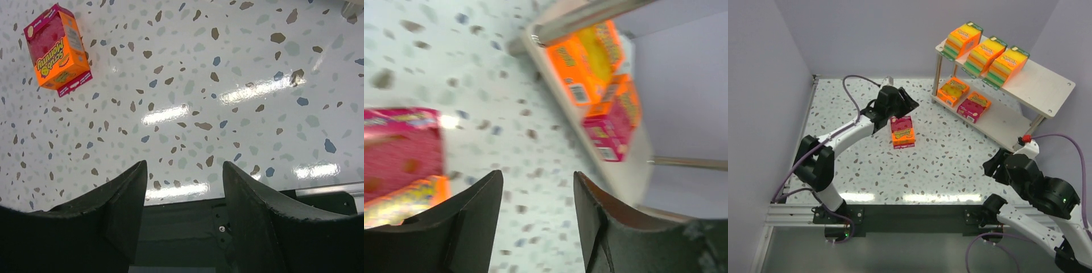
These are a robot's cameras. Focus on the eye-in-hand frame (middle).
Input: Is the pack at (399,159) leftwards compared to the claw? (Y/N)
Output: Y
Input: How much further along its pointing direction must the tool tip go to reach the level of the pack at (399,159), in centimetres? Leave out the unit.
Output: 4.5
